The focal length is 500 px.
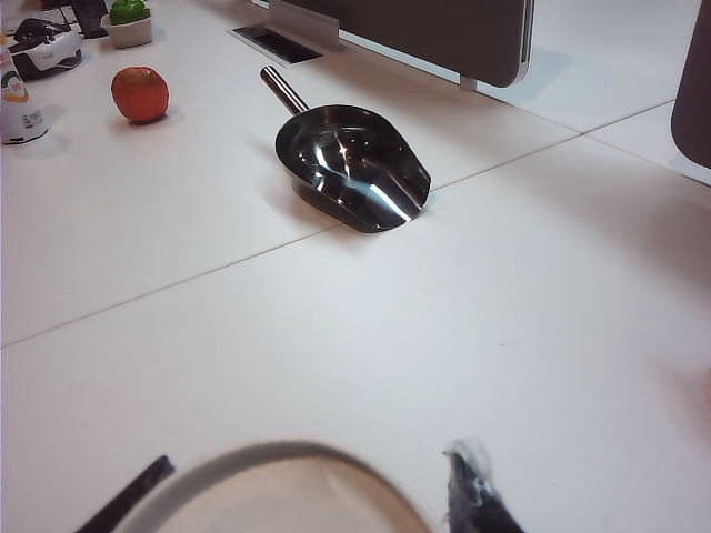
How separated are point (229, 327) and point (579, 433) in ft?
0.78

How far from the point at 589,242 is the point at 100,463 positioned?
0.38 m

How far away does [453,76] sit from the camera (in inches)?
30.43

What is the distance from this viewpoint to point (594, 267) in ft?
1.27

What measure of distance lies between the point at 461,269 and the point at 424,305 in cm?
5.2

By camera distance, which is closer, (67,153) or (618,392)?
(618,392)

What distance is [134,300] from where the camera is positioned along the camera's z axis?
15.70 inches

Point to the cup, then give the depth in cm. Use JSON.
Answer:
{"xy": [279, 493], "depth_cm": 26.3}

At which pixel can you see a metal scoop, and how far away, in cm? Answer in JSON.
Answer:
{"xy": [356, 167], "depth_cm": 49.9}

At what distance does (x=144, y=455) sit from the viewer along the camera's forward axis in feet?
0.94

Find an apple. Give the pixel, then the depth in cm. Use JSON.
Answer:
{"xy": [140, 93], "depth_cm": 65.2}

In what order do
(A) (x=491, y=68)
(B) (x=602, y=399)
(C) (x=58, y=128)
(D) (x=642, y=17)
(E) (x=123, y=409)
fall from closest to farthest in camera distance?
(B) (x=602, y=399), (E) (x=123, y=409), (A) (x=491, y=68), (C) (x=58, y=128), (D) (x=642, y=17)

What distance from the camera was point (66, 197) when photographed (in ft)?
1.79

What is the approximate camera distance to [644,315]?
34.1 centimetres

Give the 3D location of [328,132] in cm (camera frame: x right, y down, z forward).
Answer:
(-3.4, -13.6, 51.8)

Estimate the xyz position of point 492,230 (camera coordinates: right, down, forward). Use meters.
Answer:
(0.113, -0.030, 0.438)

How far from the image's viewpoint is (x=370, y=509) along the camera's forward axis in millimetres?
252

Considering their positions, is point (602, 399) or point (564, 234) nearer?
point (602, 399)

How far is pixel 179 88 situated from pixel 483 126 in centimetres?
50.1

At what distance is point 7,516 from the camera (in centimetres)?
26.3
